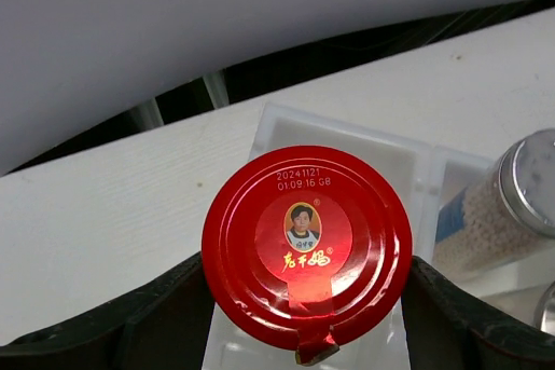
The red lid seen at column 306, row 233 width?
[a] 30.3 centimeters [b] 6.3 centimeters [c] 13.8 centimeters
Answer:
b
